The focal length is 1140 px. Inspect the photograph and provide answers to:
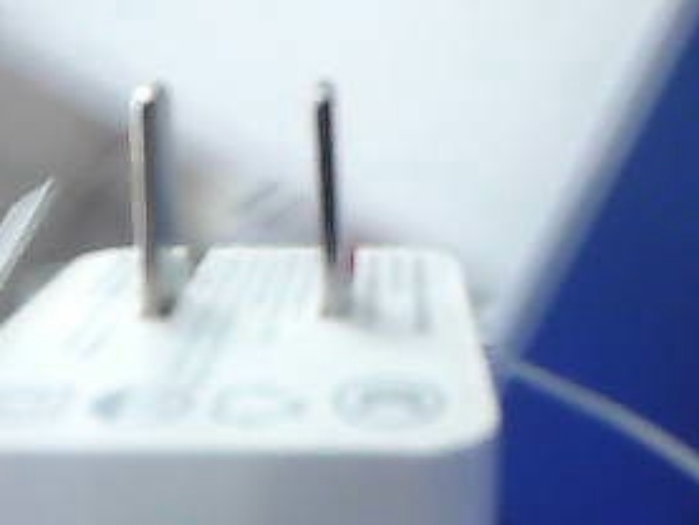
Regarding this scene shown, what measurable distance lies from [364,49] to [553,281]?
1182 millimetres

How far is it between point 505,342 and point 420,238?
1141 millimetres

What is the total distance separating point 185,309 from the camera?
9.3 cm

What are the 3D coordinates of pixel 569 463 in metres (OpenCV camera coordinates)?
(0.142, 0.129, 0.746)

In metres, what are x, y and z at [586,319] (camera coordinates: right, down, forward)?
(0.156, 0.037, 0.753)

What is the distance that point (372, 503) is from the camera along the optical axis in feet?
0.242

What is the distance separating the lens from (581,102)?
6.242 feet

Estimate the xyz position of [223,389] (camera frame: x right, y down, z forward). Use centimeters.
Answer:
(-0.9, 0.9, 7.9)

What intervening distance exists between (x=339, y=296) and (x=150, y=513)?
0.093ft

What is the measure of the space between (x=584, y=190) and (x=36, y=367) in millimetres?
708

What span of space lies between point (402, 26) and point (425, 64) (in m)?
0.073

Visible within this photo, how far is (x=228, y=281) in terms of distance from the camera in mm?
100

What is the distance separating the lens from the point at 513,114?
1895mm

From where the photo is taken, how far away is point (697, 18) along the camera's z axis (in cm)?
77.1

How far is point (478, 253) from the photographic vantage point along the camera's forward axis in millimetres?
1898

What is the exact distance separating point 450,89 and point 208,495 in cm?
184.6

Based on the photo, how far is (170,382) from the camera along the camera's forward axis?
80mm

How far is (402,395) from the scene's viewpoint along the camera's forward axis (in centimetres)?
7.9
